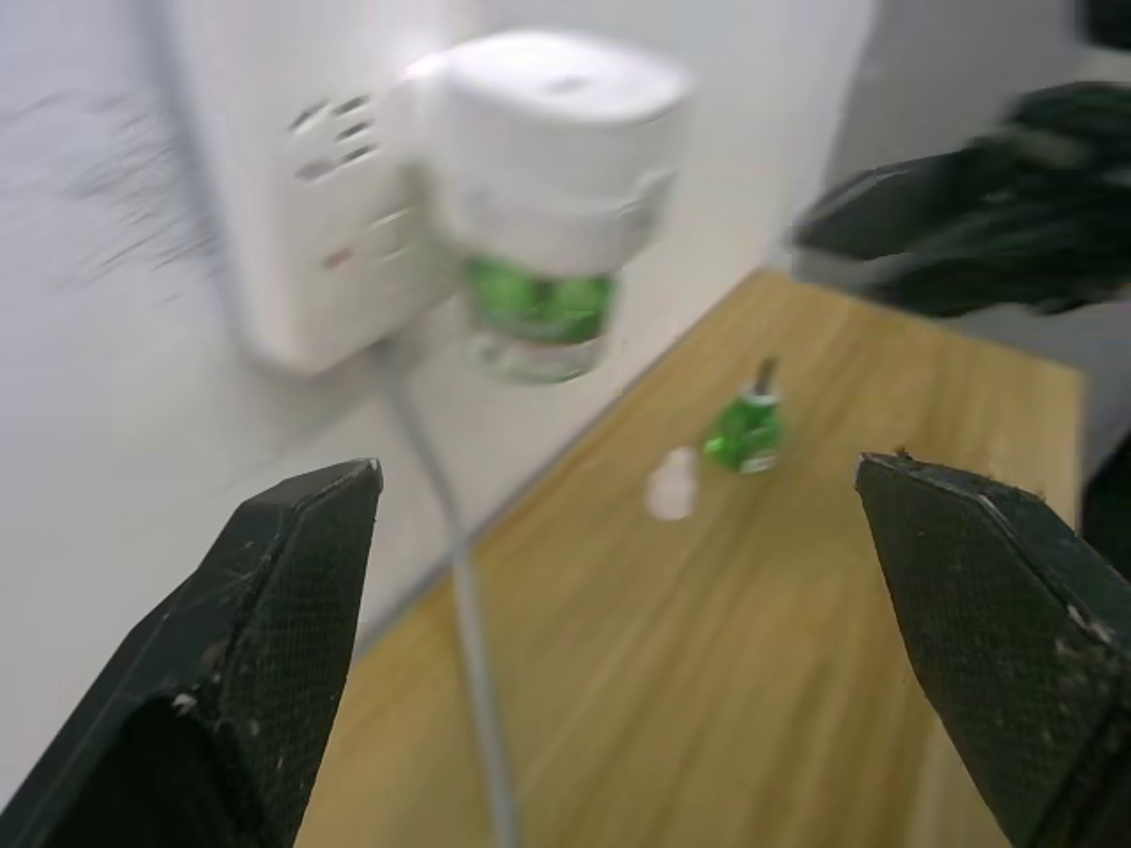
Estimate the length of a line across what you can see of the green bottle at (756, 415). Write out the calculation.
Actual size ~ 3.7 cm
Edges: (732, 403), (784, 430)
Size in pixels = sqrt((784 - 732)**2 + (430 - 403)**2) = 59 px
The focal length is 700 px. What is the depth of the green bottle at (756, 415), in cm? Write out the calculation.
Depth = focal length * actual size / size in pixels = 700 * 3.7 / 59 = 43.9 cm
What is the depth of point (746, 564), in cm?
37.8
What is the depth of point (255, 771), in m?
0.06
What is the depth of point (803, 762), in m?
0.29
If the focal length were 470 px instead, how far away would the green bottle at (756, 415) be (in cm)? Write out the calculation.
Depth = focal length * actual size / size in pixels = 470 * 3.7 / 59 = 29.5 cm
